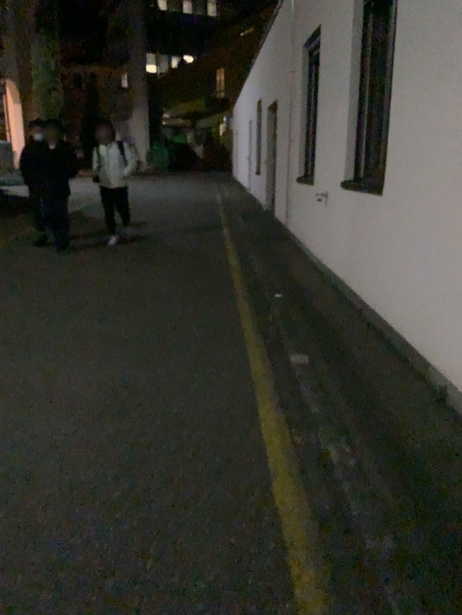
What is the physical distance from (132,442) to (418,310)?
6.12 ft

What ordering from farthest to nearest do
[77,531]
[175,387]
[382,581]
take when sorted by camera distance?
[175,387] > [77,531] > [382,581]

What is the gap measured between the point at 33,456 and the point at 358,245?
3.03 meters

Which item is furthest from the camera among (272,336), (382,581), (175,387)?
(272,336)

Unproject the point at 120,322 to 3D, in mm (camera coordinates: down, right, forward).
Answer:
(172, -890, 4188)

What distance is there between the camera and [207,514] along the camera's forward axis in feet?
6.64

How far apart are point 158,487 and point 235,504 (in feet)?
1.10

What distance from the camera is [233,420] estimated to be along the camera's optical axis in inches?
108

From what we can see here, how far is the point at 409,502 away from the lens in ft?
6.77

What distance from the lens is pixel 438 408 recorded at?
9.12 ft

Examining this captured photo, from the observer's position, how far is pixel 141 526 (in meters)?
1.95

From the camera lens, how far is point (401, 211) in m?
3.37

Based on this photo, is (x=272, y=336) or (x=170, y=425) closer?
(x=170, y=425)

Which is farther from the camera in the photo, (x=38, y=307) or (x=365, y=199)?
(x=38, y=307)

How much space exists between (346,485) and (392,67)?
282 cm

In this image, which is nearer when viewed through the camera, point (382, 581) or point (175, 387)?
point (382, 581)

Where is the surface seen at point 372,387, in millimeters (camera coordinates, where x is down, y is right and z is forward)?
(510, 846, 3055)

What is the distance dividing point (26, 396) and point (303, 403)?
61.8 inches

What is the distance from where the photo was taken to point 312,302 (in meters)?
4.72

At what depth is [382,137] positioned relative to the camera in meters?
3.75

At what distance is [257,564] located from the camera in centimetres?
179

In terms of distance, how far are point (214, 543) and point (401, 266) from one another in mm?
2208

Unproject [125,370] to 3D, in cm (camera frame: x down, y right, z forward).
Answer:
(45, -67, 331)
